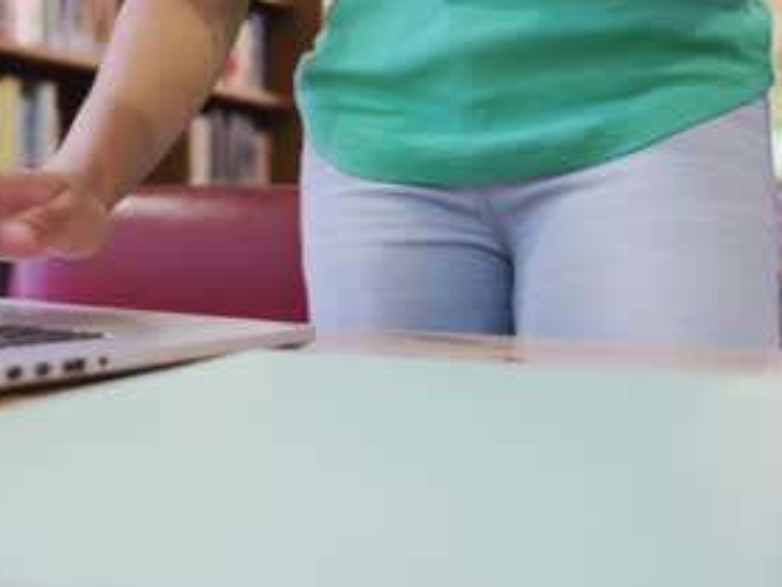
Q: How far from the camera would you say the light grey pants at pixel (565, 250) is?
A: That's 142 cm.
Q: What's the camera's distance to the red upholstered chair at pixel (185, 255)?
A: Roughly 201 cm from the viewpoint.
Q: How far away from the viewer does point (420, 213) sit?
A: The camera is 149 cm from point (420, 213).
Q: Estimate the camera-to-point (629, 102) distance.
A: About 143 cm from the camera.
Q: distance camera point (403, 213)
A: 149 cm.
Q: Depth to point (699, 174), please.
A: Estimated at 140 cm.
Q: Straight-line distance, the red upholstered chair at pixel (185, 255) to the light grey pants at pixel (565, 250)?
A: The distance is about 66 cm.
